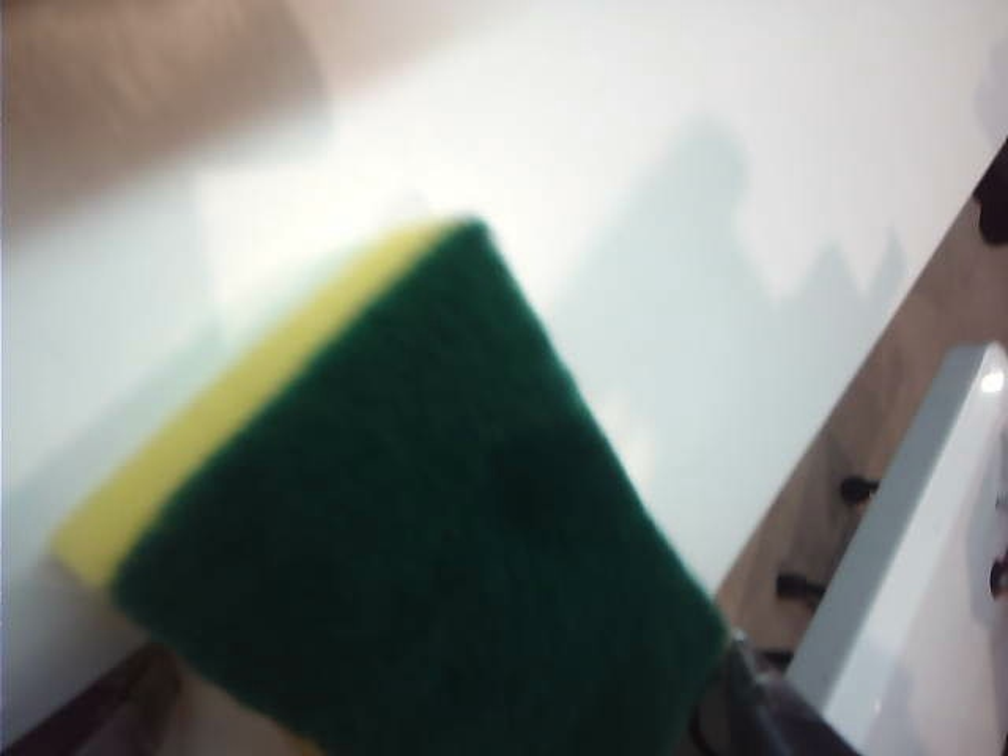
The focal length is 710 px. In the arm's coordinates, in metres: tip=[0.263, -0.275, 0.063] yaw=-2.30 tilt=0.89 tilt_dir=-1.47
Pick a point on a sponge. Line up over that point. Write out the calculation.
Sponge: at (389, 534)
Spot straight below the gripper: (365, 630)
Offset right in the image: about 0.004 m
Offset up in the image: about 0.015 m
Image right, in the arm's axes = (cos(yaw), sin(yaw)) = (cos(-2.30), sin(-2.30)) = (-0.666, -0.746)
Image up, in the arm's axes = (-sin(yaw), cos(yaw)) = (0.746, -0.666)
Move = offset right * image right + offset up * image up = 0.004 * (-0.666, -0.746) + 0.015 * (0.746, -0.666) = (0.009, -0.013) m
Target = tip + move = (0.263, -0.275) + (0.009, -0.013) = (0.272, -0.288) m
Distance to move = sqrt(0.009^2 + (-0.013)^2) = 0.016 m
Lined up before the move (within 0.02 m)? 0.016 < 0.02, so yes
